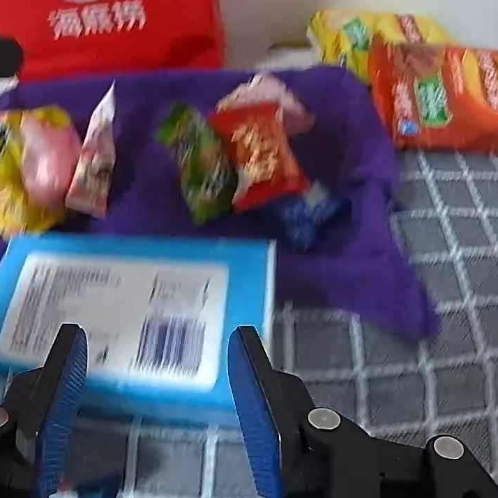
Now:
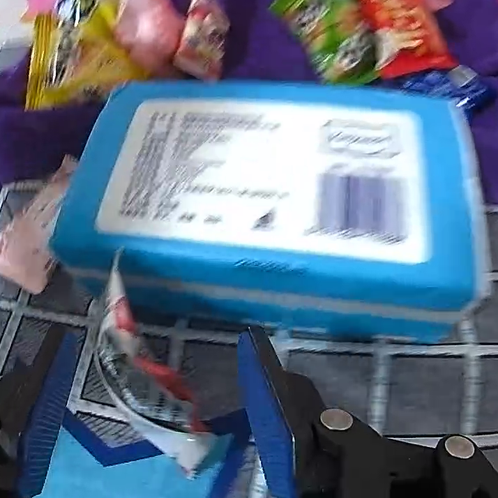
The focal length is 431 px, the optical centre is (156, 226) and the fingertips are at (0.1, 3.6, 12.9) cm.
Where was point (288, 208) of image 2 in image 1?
[118, 347]
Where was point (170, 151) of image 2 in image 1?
[45, 299]
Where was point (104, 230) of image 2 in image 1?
[0, 359]
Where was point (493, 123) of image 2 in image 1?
[341, 238]
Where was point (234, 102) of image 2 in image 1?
[93, 257]
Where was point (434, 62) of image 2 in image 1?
[289, 187]
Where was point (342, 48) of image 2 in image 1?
[205, 181]
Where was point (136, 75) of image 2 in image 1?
[31, 221]
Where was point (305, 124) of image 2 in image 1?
[140, 278]
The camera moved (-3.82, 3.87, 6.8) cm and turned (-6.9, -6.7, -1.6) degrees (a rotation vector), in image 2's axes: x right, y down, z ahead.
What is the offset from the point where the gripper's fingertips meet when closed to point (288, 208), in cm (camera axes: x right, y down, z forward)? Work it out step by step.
Match in image 1: (118, 347)
Lens distortion: small
Without the rotation = (118, 347) rotated by (6.9, 6.7, 1.6) degrees = (166, 292)
Shift in x = 166 - 288 = -122 px
Pixels from centre = 166 - 156 = 10 px
Depth = (focal length · move right - pixels from centre · move ahead) / shift = (431 · (-3.82) - 10 · 6.8) / (-122) = (-1646.42 - 68) / (-122) = -1714.42 / (-122) = 14.1 cm
Right of the camera ≈ 4.5 cm
Down from the camera ≈ -0.6 cm
From the fingertips = (right, down, depth) - fingertips = (4.5, -0.6, 14.1) - (0.1, 3.6, 12.9) = (4.4, -4.2, 1.2) cm
Would the fingertips close on that exact spot? no
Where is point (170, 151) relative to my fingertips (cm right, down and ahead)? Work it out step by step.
Match in image 1: (45, 299)
Lens distortion: small
Without the rotation = (45, 299) rotated by (6.9, 6.7, 1.6) degrees = (97, 243)
Shift in y = 243 - 151 = 92 px
Pixels from centre = 243 - 226 = 17 px
Depth = (focal length · move down - pixels from centre · move ahead) / shift = (431 · 3.87 - 17 · 6.8) / 92 = (1667.97 - 115.6) / 92 = 1552.37 / 92 = 16.9 cm
Right of the camera = (x - centre x) · depth / focal length = (170 - 156) · 16.9 / 431 = 0.5 cm
Down from the camera = (y - centre y) · depth / focal length = (151 - 226) · 16.9 / 431 = -2.9 cm
From the fingertips = (right, down, depth) - fingertips = (0.5, -2.9, 16.9) - (0.1, 3.6, 12.9) = (0.4, -6.5, 4.0) cm
Would the fingertips close on that exact spot? no
